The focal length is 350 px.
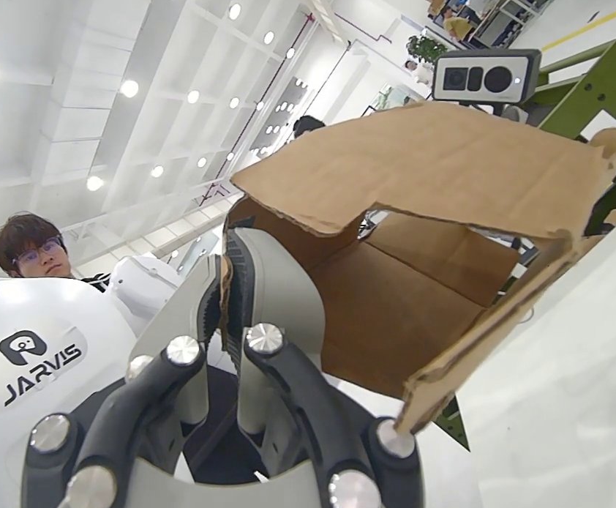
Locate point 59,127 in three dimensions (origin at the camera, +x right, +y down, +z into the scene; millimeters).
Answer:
(-2573, -1333, 3177)

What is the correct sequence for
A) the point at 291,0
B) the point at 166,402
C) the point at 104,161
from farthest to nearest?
the point at 291,0 → the point at 104,161 → the point at 166,402

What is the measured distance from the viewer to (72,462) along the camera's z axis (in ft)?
0.19

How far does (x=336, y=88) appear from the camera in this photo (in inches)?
249.67

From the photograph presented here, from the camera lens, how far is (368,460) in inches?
2.59

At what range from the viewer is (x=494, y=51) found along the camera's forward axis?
0.885 ft

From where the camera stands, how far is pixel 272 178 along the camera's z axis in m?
0.12

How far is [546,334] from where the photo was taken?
58.1 cm

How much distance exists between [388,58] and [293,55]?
168.9cm

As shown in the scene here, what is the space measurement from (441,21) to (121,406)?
6519 mm

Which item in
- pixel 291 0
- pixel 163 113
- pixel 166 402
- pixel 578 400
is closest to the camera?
pixel 166 402

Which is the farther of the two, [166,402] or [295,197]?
[295,197]

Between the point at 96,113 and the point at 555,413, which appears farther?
the point at 96,113

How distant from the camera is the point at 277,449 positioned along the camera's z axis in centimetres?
8.1

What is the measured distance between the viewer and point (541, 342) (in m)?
0.58

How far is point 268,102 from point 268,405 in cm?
704.0

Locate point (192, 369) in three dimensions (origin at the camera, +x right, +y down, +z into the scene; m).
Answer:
(-0.026, 0.026, 0.075)

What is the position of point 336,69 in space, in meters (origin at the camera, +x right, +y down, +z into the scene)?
(0.484, -3.287, 6.300)

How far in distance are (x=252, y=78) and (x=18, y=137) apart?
13.288 ft

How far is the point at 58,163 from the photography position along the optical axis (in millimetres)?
3377

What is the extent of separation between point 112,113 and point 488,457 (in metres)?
4.72

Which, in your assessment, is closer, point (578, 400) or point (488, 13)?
point (578, 400)

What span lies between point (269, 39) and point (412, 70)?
2.42 metres
